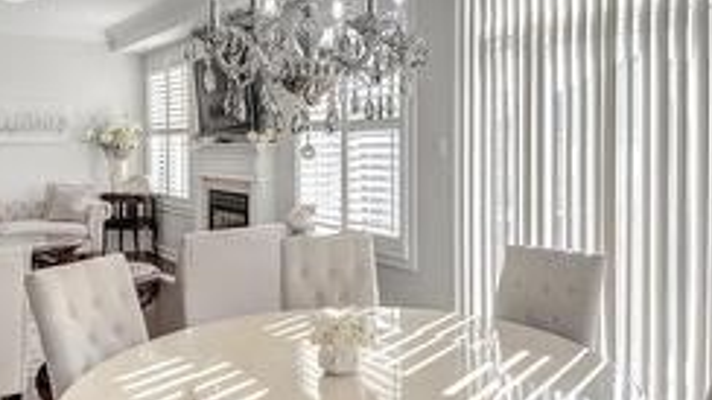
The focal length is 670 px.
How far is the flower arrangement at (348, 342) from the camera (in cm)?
188.6
